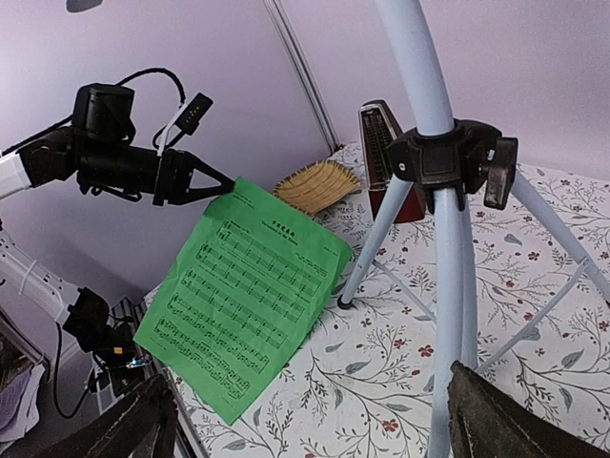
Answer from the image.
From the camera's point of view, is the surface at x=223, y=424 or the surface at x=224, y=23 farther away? The surface at x=224, y=23.
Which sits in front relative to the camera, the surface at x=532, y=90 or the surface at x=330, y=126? The surface at x=532, y=90.
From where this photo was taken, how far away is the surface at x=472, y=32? About 17.9 inches.
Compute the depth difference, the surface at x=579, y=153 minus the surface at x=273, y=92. About -16.0 inches.
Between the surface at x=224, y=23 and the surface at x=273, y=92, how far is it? About 9.2 inches.
